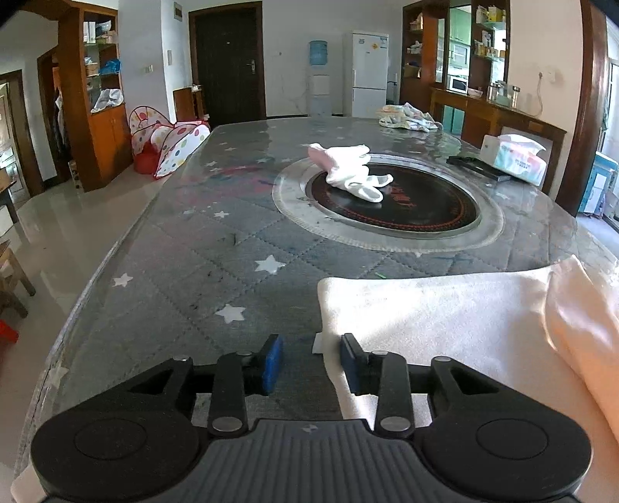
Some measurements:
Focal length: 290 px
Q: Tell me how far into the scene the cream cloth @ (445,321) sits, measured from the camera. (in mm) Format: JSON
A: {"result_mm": 175}
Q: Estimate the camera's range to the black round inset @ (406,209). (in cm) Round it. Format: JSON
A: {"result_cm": 33}
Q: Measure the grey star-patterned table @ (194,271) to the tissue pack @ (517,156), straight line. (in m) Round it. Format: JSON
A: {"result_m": 0.56}
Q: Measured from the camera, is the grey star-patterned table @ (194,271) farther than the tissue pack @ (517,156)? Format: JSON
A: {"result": false}
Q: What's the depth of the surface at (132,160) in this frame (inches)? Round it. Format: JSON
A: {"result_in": 111}
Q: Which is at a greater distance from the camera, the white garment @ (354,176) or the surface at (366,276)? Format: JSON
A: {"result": "white garment @ (354,176)"}
